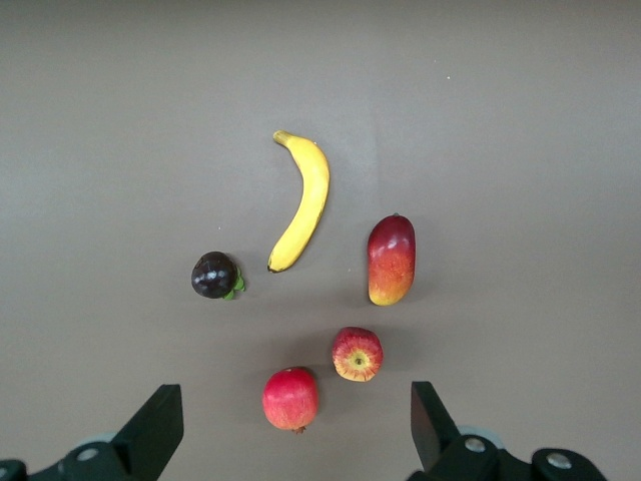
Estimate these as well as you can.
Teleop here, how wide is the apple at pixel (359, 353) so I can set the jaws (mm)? Roughly 66 mm
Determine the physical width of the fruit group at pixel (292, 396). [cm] Roughly 7.6 cm
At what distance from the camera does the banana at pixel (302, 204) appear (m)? Roughly 0.509 m
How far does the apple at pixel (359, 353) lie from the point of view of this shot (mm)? Roughly 499 mm
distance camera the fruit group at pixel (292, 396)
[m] Roughly 0.504 m
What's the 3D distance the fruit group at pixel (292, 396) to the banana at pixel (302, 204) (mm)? Roughly 250 mm
